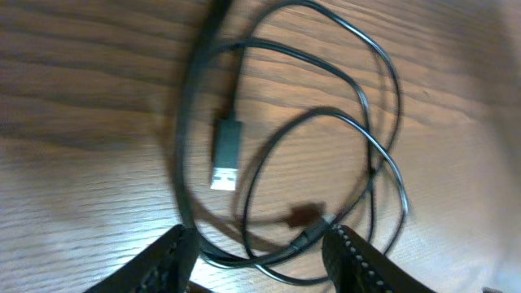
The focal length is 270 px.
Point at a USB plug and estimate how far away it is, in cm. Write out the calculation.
Position in the image: (226, 142)
Edges: (223, 190), (228, 119)
Apparent span = √((228 - 223)² + (190 - 119)²) = 71 px
Actual span ≈ 4.1 cm
Distance from the camera = focal length × actual span / apparent span = 270 × 4.1 / 71 = 15.6 cm
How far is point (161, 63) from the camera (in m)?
0.13
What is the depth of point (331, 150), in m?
0.19
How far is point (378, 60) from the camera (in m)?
0.21
